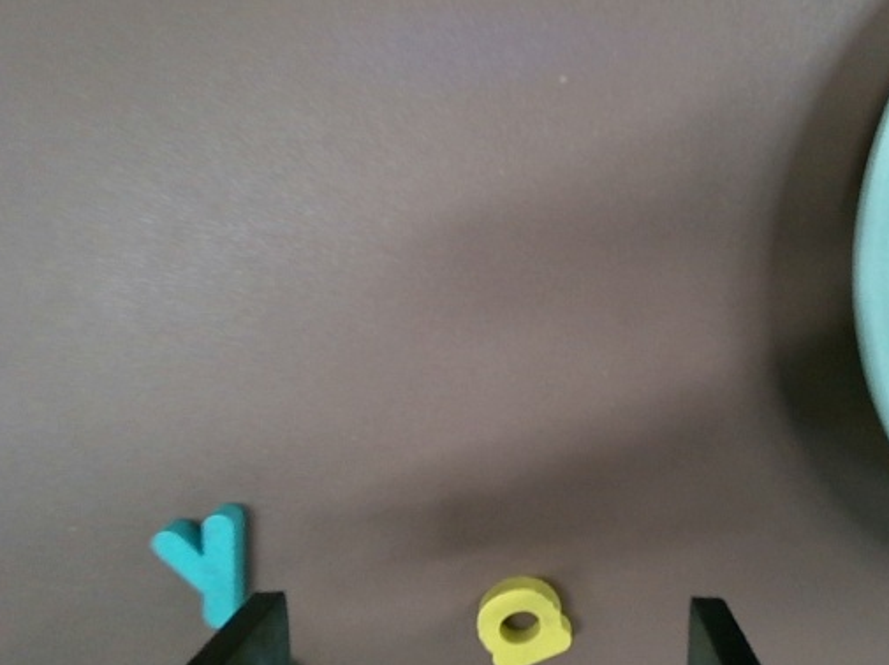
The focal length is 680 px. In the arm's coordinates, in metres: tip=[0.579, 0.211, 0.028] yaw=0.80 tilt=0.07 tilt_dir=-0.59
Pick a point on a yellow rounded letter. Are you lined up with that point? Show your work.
Yellow rounded letter: at (523, 621)
Spot straight below the gripper: (499, 548)
Offset right in the image ~ 0.007 m
Offset up in the image ~ -0.024 m
Image right, in the arm's axes = (cos(yaw), sin(yaw)) = (cos(0.80), sin(0.80)) = (0.697, 0.717)
Image up, in the arm's axes = (-sin(yaw), cos(yaw)) = (-0.717, 0.697)
Move = offset right * image right + offset up * image up = 0.007 * (0.697, 0.717) + (-0.024) * (-0.717, 0.697) = (0.022, -0.012) m
New position = tip + move = (0.579, 0.211) + (0.022, -0.012) = (0.601, 0.199) m
Distance to move = sqrt(0.022**2 + (-0.012)**2) = 0.025 m
Lined up (within 0.02 m)? 0.025 >= 0.02, so no
